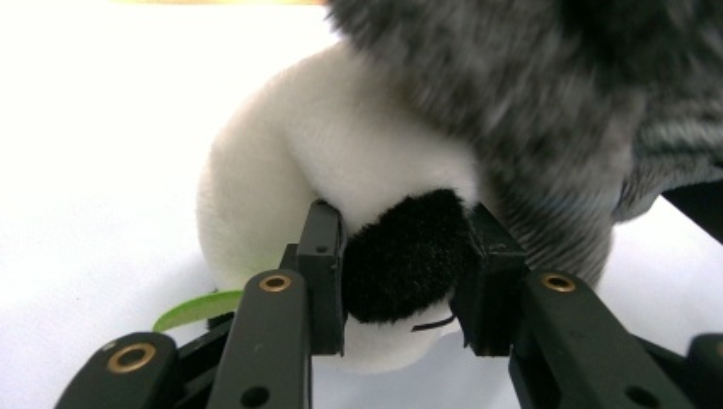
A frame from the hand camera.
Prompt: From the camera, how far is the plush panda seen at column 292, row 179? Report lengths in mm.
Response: about 98 millimeters

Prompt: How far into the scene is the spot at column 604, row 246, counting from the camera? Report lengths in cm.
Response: about 11.5 centimeters

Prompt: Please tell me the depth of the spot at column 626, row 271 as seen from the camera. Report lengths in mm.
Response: about 309 millimeters

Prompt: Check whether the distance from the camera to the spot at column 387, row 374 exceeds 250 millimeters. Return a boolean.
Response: false

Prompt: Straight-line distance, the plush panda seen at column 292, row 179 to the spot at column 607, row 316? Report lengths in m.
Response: about 0.074 meters

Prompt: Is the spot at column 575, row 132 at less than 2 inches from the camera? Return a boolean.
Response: false

